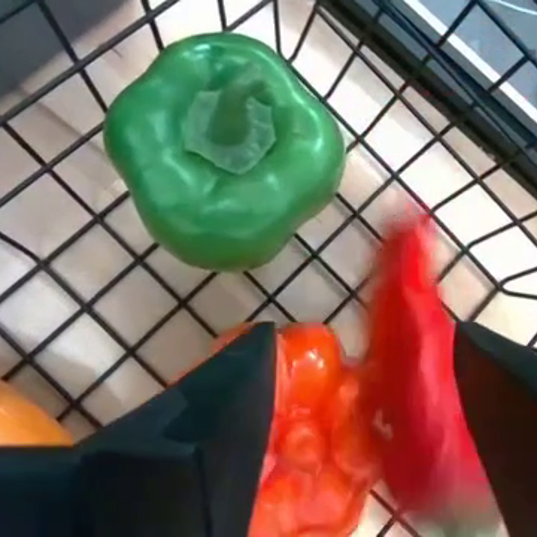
- left/right distance from the fingertips to the red chili pepper at (434, 476)
Answer in a sentence.
- It comes to 27 mm right.
- Depth estimate for the red chili pepper at (434, 476), please. Tell me briefly.
- Somewhere near 176 mm.
- In the tool frame, what's the up-or-down component of the offset to the red chili pepper at (434, 476) from the tool axis? Tell me briefly.
- 78 mm down in the tool frame.
